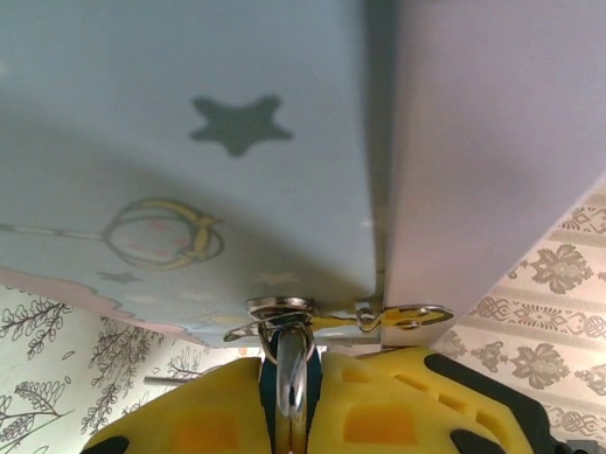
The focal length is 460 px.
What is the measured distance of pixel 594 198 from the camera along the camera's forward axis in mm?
599

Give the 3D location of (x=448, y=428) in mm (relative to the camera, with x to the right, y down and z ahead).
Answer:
(21, 29, 66)

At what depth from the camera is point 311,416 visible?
0.234 ft

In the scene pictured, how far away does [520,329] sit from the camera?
649 millimetres

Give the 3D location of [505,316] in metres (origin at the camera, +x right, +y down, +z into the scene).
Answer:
(0.281, 0.125, 0.651)

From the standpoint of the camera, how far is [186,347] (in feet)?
0.69

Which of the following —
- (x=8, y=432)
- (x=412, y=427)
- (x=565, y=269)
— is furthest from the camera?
(x=565, y=269)

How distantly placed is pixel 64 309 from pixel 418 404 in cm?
10.2

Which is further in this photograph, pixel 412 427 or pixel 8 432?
pixel 8 432

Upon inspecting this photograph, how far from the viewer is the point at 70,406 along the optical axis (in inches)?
5.35

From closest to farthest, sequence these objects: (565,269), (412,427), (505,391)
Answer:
(412,427), (505,391), (565,269)

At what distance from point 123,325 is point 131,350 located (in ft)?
0.04

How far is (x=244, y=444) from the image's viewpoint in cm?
6.2

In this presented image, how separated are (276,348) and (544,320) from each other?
26.09 inches

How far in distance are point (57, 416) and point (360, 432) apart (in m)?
0.10

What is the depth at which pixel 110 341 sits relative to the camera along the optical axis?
15.1 cm

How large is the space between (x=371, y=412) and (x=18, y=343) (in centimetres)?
9.2

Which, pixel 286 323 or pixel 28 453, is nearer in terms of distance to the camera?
pixel 286 323

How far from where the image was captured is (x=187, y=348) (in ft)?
0.69

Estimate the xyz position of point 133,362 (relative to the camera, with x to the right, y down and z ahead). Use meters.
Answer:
(-0.063, 0.050, 0.167)

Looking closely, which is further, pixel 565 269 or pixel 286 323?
pixel 565 269

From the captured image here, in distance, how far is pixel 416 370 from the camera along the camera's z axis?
0.12 metres
